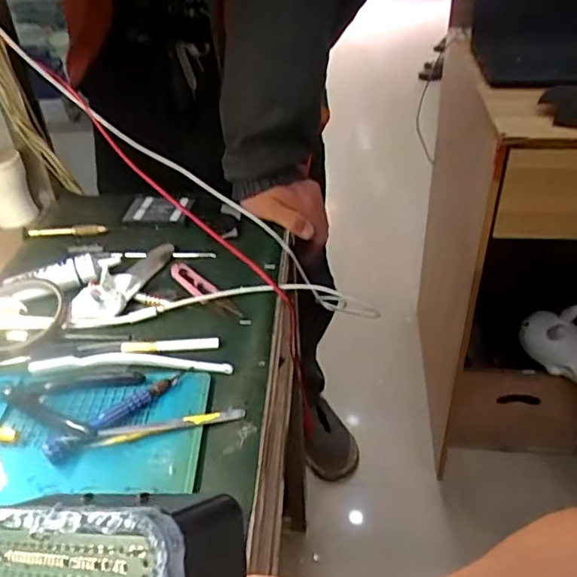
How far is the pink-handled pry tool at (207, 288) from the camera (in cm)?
55.9
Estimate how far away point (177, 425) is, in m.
0.418
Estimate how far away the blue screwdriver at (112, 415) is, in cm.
43.1
